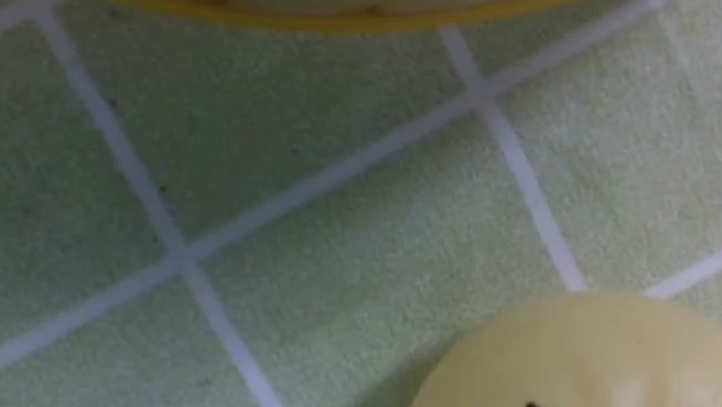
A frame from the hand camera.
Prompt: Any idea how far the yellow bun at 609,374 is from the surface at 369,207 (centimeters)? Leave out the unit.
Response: 4.6

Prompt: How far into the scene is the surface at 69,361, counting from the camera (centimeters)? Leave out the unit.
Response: 14.1

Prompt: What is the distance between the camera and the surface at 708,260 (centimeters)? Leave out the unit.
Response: 16.0

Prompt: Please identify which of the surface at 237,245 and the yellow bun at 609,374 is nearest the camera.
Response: yellow bun at 609,374

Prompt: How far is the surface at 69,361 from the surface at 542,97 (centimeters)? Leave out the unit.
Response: 8.1

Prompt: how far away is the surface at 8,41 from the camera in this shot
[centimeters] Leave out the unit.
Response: 13.7

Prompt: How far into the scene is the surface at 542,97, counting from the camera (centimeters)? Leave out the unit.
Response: 15.4

